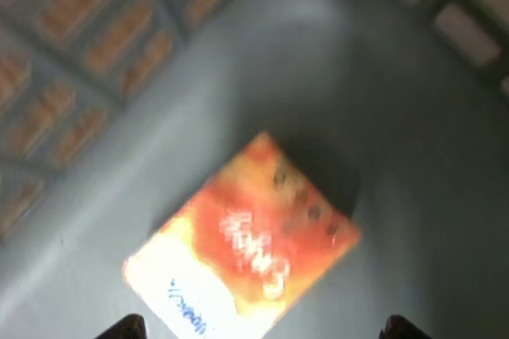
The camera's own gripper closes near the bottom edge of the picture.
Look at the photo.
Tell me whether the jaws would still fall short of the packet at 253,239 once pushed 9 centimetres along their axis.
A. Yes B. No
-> B
